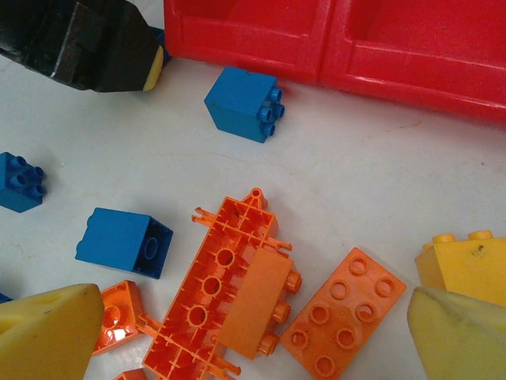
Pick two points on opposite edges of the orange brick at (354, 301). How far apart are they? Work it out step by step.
Real size ≈ 6.3 cm
Edges: (303, 365), (382, 267)
Size in the image = √((382 − 303)² + (365 − 267)²) = 126 px
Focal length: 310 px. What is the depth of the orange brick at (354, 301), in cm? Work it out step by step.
Distance from the camera = focal length × real size ÷ size in the image = 310 × 6.3 ÷ 126 = 15.5 cm
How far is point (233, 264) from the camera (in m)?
0.163
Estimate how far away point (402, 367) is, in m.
0.149
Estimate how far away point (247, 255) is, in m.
0.186
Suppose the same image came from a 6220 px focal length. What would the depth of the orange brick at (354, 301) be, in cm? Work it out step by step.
Distance from the camera = focal length × real size ÷ size in the image = 6220 × 6.3 ÷ 126 = 311.0 cm
